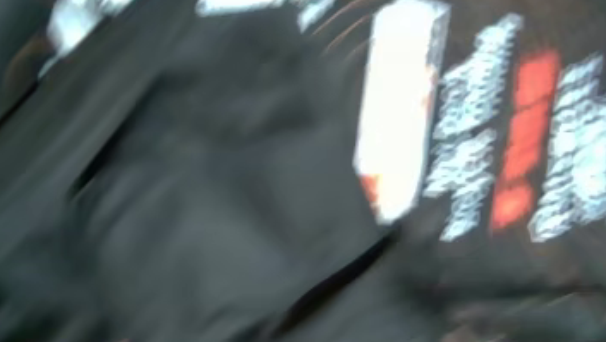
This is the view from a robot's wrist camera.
The distance from the camera to the spot at pixel (115, 43) comes out to 18 cm.
The distance from the camera to the blurred fabric located at (263, 157) is 21 cm.
Of the spot at pixel (79, 138) and the spot at pixel (599, 81), the lower depth value goes to the spot at pixel (79, 138).
Measured point to point, the spot at pixel (599, 81) and the blurred fabric located at (263, 157) are 20 cm apart.
In this image, the depth of the spot at pixel (24, 73) is roughly 17 cm.
In camera coordinates, the spot at pixel (6, 145) has a depth of 17 cm.
From the lens, the spot at pixel (469, 262) is about 27 cm away.
Measured point to point, the spot at pixel (378, 88) and the spot at pixel (469, 262) are 9 cm apart.
